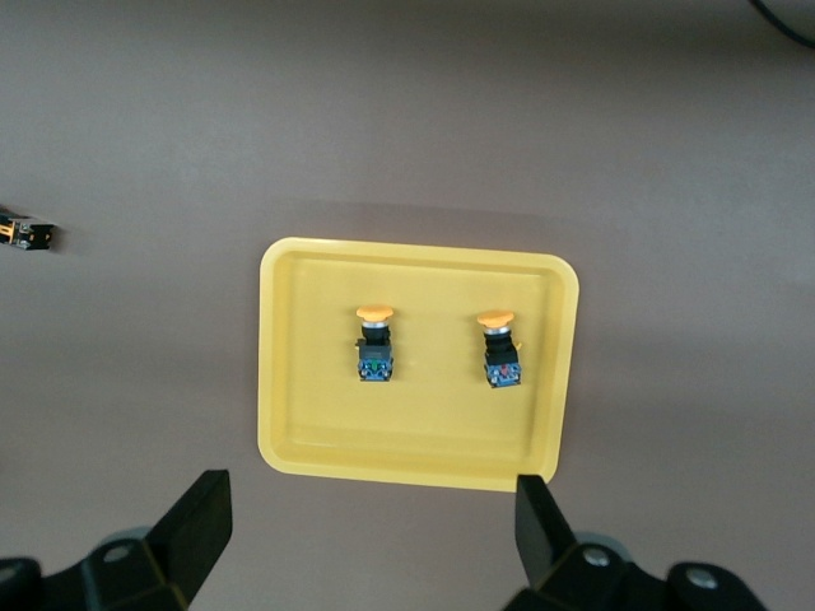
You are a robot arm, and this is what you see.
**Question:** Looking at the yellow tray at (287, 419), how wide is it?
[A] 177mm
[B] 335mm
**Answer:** B

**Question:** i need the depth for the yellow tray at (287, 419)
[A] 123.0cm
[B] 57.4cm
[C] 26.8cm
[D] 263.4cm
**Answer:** B

